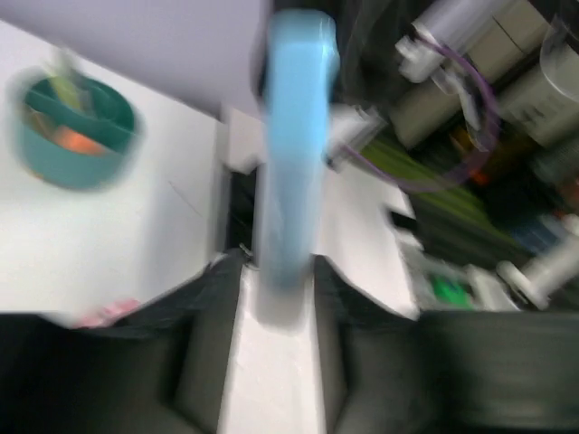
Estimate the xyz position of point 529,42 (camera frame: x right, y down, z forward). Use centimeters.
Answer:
(185.9, -137.4, 272.0)

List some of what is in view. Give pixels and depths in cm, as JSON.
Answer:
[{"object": "round teal plastic cup", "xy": [73, 166], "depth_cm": 45.2}]

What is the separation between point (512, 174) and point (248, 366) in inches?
171.91

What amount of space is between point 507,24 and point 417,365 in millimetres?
3676

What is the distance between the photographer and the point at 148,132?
644 millimetres

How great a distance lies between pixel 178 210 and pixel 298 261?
0.483m

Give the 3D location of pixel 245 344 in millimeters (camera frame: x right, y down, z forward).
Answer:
(-66, 186, 532)

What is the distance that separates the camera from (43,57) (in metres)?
0.596

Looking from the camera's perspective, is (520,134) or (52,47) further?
(520,134)

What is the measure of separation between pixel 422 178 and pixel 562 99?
1.676 metres

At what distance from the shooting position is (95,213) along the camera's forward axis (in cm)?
50.7

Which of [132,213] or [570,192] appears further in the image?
[570,192]

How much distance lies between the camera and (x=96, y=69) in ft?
2.133

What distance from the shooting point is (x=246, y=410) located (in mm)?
480

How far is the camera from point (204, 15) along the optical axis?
2.122 ft

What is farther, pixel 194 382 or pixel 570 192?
pixel 570 192

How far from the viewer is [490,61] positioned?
2943mm

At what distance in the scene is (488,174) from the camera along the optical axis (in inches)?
164.72
